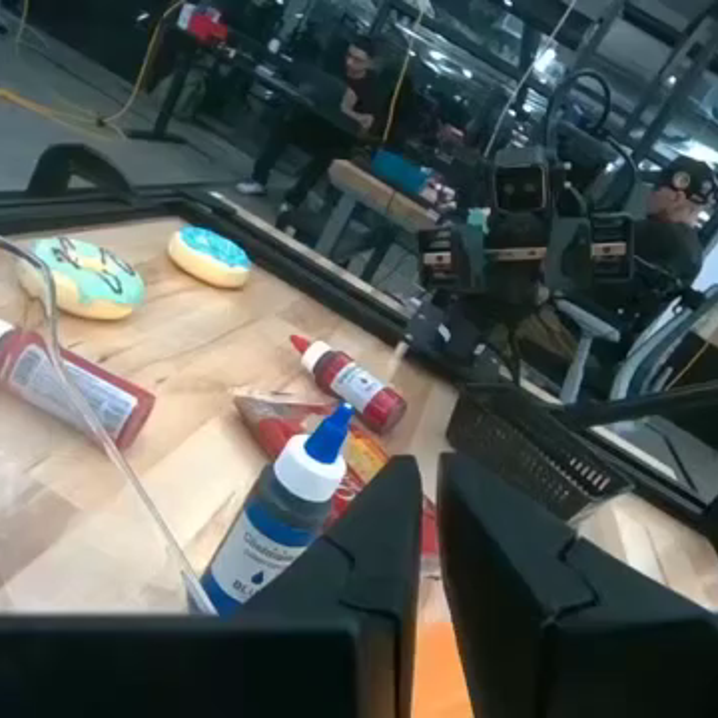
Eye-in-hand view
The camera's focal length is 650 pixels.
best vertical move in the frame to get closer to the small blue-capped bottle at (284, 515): down
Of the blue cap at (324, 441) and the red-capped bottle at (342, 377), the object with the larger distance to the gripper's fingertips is the red-capped bottle.
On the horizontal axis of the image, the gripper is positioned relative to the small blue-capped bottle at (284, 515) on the right.
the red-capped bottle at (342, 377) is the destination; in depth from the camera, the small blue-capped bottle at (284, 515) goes farther
